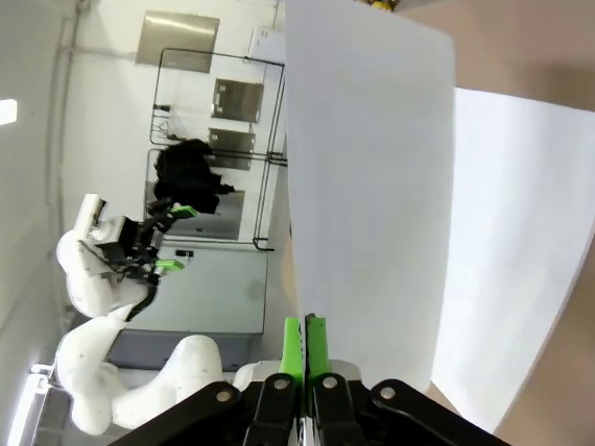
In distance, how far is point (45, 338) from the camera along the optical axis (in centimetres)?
353.5

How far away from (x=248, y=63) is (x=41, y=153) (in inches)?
96.82

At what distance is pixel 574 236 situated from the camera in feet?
0.73

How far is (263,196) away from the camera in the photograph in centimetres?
449.5

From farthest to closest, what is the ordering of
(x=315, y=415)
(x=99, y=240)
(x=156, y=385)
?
1. (x=156, y=385)
2. (x=99, y=240)
3. (x=315, y=415)

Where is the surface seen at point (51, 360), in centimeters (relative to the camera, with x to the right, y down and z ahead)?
(-301.1, 165.9, 369.6)

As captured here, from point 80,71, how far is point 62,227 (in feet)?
6.23

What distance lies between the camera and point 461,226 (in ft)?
1.15

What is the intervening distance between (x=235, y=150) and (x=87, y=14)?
2.43m

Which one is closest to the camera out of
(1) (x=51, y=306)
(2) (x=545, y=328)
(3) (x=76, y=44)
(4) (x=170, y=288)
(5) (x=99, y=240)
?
(2) (x=545, y=328)

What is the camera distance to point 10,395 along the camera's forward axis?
2469 millimetres

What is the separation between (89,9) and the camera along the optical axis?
129.44 inches

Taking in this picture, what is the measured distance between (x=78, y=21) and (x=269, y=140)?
8.843 feet

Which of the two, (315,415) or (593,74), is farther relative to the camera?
(593,74)

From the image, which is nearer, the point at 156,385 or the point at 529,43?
the point at 529,43

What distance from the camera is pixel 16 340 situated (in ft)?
9.09

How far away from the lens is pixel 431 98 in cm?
16.9

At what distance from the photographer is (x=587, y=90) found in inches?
8.24

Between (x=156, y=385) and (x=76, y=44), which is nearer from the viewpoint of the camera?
(x=156, y=385)

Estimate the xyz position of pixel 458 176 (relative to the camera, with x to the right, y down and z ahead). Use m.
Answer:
(0.163, -0.047, 0.356)

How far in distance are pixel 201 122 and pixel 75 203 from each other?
6.024 ft

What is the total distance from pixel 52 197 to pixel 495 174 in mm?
4530

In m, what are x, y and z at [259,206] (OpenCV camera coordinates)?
(-0.461, -0.195, 4.542)
